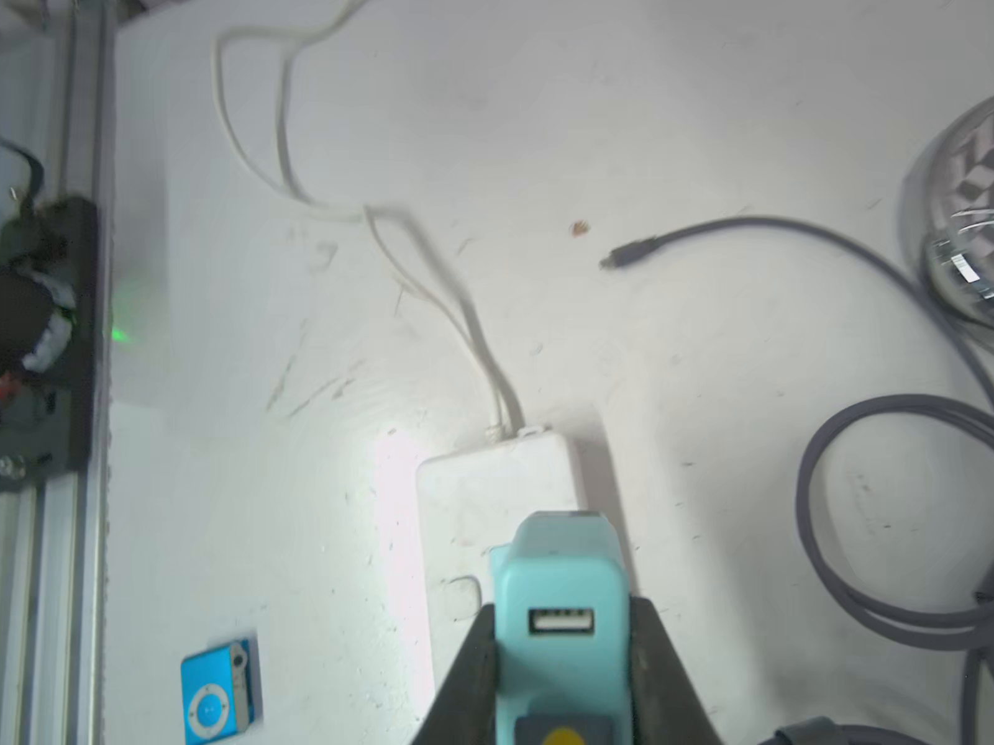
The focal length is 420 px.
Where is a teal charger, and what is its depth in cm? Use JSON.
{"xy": [564, 696], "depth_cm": 6.9}
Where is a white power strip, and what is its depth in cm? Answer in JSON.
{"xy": [481, 490], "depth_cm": 20.3}
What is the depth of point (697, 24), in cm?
29.5
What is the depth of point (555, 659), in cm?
7.4
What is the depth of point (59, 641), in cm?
23.4
